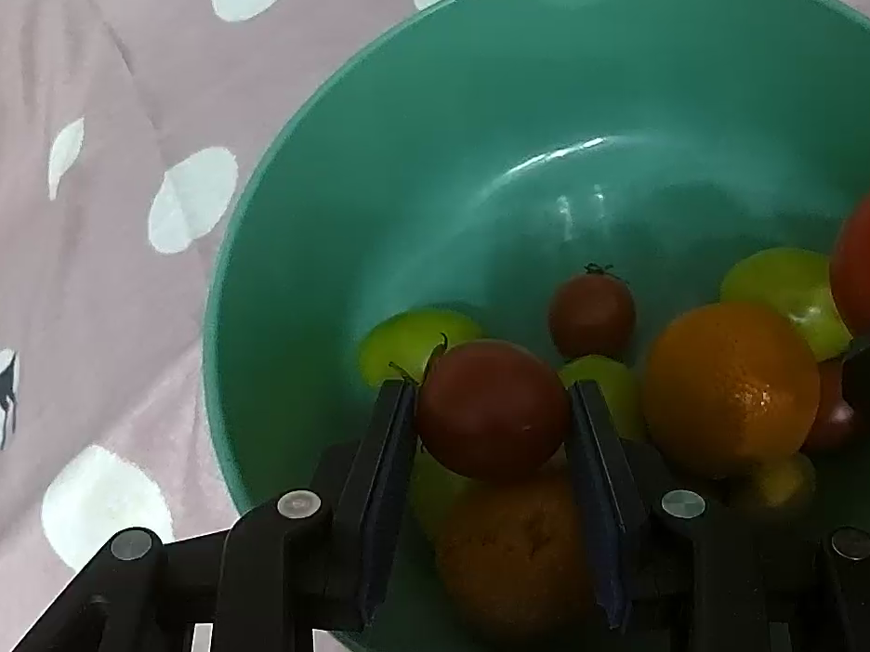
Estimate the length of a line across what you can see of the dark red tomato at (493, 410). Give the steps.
True span ~ 2.8 cm
Edges: (472, 478), (515, 345)
Span in the image = sqrt((515 - 472)**2 + (478 - 345)**2) = 140 px
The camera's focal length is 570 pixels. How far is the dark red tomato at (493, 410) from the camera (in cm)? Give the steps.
Depth = focal length * true span / span in the image = 570 * 2.8 / 140 = 11.4 cm
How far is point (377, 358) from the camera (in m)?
0.17
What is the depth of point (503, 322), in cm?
19.4
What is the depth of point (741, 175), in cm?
19.5
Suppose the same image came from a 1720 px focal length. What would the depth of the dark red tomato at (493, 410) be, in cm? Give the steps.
Depth = focal length * true span / span in the image = 1720 * 2.8 / 140 = 34.4 cm
